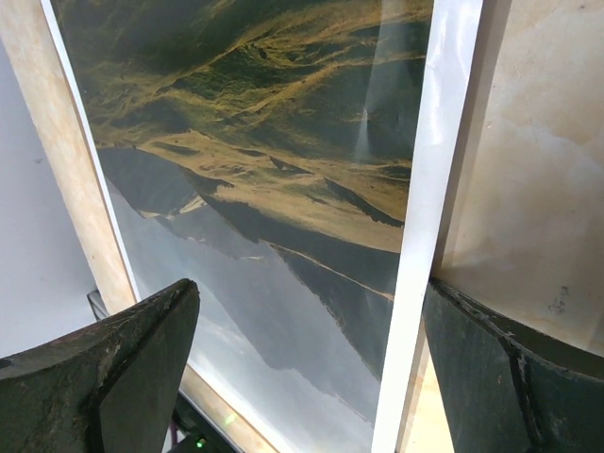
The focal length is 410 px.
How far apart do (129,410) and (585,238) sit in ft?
0.40

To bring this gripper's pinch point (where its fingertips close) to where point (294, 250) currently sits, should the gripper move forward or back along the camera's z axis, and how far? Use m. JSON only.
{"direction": "forward", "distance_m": 0.044}

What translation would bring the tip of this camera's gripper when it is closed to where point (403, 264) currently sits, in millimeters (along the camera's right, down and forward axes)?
(35, -7, 2)

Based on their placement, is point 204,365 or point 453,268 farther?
point 204,365

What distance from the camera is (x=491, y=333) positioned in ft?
0.30

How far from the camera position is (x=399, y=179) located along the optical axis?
0.445 ft

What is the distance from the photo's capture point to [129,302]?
1.539 ft

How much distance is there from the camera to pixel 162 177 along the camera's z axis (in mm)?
263

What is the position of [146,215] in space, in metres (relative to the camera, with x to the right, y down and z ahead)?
(-0.116, -0.008, 0.311)

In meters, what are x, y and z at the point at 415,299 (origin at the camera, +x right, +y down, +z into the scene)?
(0.044, 0.028, 0.153)

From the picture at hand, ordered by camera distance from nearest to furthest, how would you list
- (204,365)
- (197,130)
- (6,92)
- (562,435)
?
(562,435)
(197,130)
(204,365)
(6,92)

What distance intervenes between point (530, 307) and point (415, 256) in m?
0.04

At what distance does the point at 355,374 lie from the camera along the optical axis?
20.2cm

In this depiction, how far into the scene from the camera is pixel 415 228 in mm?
140

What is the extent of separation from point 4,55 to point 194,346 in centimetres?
36.5

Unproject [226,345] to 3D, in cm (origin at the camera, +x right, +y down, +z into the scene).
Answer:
(-5.6, 8.9, 30.7)

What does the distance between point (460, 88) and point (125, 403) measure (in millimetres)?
116

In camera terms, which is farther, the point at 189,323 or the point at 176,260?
the point at 176,260

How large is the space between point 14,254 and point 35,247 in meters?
0.02

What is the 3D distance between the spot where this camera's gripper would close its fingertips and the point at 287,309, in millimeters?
76

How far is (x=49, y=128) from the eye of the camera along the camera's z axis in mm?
408

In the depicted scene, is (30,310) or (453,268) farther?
(30,310)

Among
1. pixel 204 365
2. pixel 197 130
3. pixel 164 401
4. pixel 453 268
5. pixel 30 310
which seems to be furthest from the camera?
pixel 30 310

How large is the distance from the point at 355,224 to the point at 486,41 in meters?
0.08

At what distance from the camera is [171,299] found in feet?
0.40

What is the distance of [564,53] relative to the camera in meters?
0.09

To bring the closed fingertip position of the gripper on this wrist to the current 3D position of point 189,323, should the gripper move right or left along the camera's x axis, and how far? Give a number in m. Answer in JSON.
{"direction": "left", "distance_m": 0.041}
